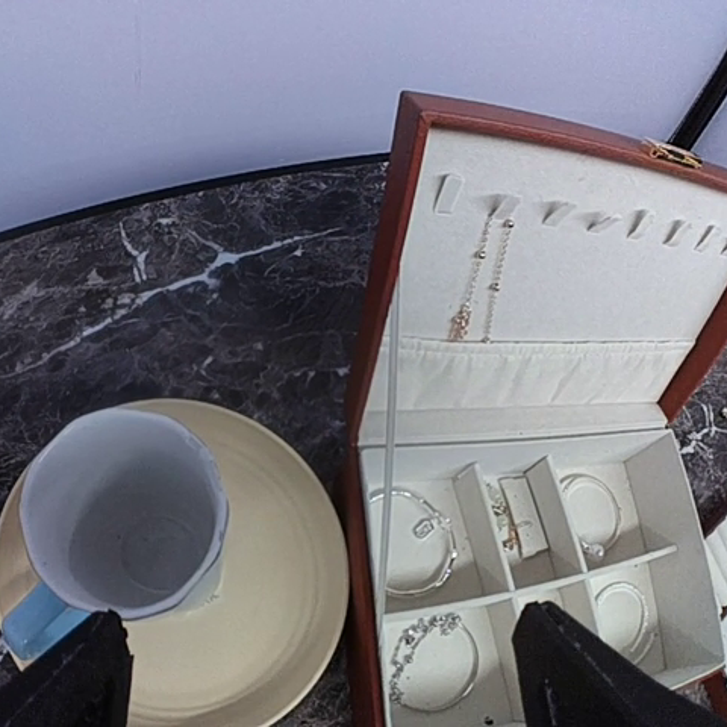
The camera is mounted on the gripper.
Input: If the camera pans right, does the beige saucer located at <237, 659> leave the frame earlier or later than whatever is at the centre right now?
Output: Earlier
Input: If this image were spun half a turn, would the gripper appear left of the mug?
Output: Yes
